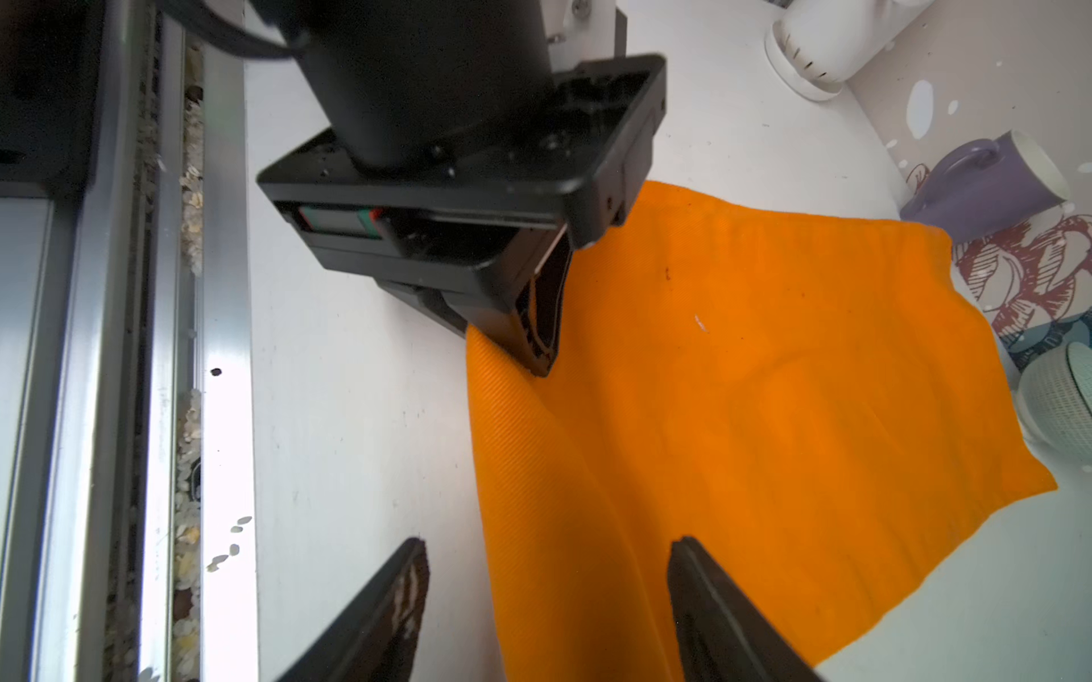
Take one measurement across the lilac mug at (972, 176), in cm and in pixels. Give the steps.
Actual size ≈ 9.5 cm
Endpoints: (958, 146), (998, 230)
Size in the image = sqrt((998 - 958)^2 + (230 - 146)^2) = 93 px
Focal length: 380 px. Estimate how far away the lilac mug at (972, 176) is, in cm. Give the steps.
Distance from the camera = focal length * actual size / size in the image = 380 * 9.5 / 93 = 38.8 cm
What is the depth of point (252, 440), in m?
0.151
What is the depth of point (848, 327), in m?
0.300
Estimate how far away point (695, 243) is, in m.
0.266
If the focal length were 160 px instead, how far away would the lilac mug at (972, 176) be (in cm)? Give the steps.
Distance from the camera = focal length * actual size / size in the image = 160 * 9.5 / 93 = 16.3 cm
